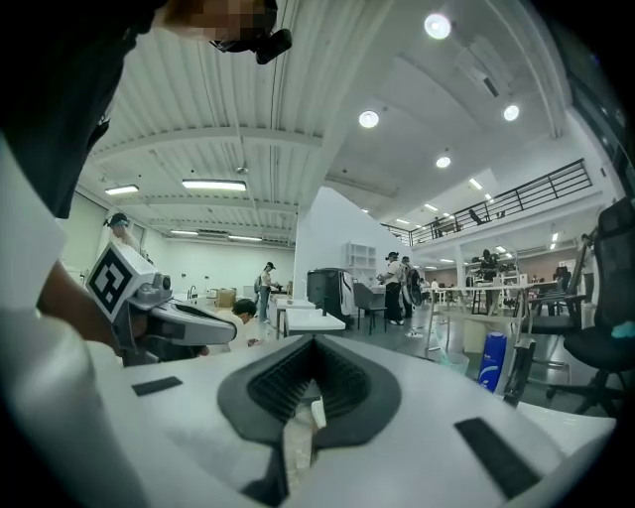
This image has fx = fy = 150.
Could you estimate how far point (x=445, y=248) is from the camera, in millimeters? approximately 4394mm
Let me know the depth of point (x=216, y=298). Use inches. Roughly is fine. approximately 169in
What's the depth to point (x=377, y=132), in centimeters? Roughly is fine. approximately 349cm
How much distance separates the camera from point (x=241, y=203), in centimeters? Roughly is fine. approximately 292cm
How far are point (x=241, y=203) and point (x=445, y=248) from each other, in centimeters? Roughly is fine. approximately 645cm
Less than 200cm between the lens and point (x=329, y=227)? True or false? false
